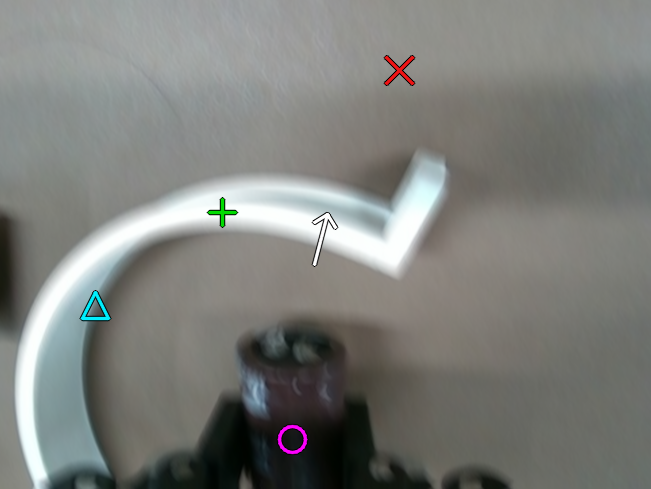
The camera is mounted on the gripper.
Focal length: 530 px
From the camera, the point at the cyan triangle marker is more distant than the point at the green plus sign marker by 4 cm.
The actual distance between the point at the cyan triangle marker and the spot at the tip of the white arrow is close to 9 cm.
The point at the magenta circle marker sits 13 cm from the camera.
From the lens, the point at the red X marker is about 14 cm away.
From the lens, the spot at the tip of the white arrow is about 13 cm away.
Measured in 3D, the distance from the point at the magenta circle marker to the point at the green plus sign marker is 6 cm.
